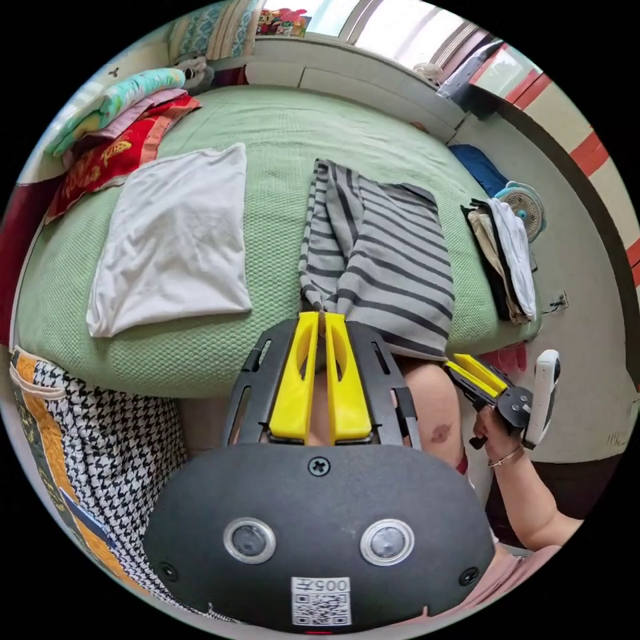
The folded white cloth located at [177, 239] is at a depth of 241 mm.
Of point [445, 286] and point [490, 314], the camera is farther from point [490, 314].
Taking depth into account, point [489, 305] and the folded white cloth located at [177, 239] are 809 mm apart.
Of point [297, 217] and point [174, 298], nearest the camera position is point [174, 298].
Along the camera's viewing axis, point [403, 224] is 371 mm out.
